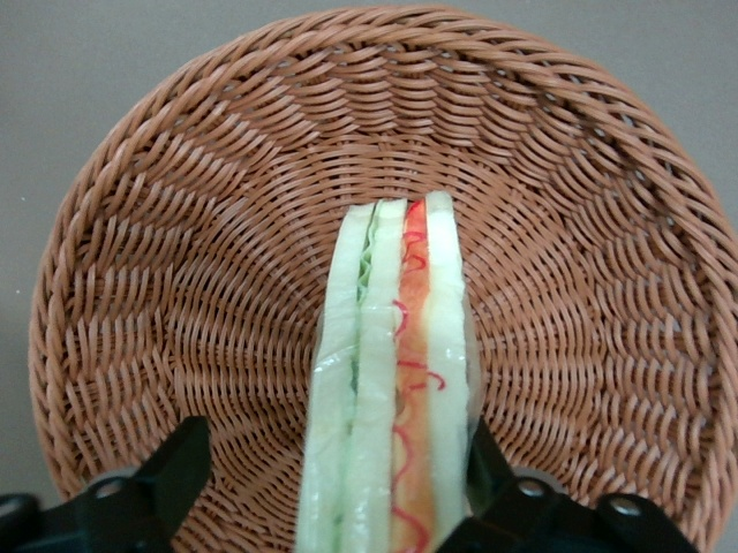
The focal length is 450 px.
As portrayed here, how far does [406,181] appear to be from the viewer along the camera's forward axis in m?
0.212

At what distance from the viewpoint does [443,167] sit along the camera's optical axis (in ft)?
0.687

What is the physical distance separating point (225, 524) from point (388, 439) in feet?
0.477

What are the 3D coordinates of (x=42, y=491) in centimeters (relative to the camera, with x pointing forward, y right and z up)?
(24.9, -18.4, -11.7)

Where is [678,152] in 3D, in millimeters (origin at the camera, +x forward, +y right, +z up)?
(164, 113, 48)

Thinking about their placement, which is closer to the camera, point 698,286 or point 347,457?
point 347,457

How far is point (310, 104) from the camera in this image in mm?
193

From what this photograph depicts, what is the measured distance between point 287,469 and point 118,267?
5.05 inches

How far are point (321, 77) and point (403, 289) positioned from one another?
0.326 feet

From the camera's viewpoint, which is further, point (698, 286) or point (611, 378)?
point (611, 378)

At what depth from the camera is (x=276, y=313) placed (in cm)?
22.4

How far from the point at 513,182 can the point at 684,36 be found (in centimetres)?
10.5

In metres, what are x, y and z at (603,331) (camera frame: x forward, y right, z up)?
(0.208, 0.108, -0.023)

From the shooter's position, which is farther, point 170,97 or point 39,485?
point 39,485

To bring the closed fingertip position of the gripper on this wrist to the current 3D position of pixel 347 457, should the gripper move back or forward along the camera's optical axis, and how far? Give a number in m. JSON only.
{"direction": "back", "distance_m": 0.036}

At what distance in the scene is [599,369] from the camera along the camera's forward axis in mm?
211

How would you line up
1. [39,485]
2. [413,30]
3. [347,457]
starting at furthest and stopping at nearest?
[39,485]
[413,30]
[347,457]

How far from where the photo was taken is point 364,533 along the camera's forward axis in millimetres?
118

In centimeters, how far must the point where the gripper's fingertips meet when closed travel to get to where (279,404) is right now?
7.3

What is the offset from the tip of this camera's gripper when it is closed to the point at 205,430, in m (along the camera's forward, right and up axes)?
(-0.017, -0.043, 0.004)

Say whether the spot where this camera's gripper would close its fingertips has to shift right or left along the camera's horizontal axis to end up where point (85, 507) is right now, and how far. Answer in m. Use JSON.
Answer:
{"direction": "left", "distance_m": 0.052}

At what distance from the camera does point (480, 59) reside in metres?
0.171

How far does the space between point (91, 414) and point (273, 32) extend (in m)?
0.183

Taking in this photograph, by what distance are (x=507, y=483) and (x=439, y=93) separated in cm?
15.1

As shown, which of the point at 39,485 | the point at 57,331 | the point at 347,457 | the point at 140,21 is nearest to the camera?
the point at 347,457

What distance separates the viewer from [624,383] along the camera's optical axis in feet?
0.667

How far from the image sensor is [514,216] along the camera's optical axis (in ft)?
0.687
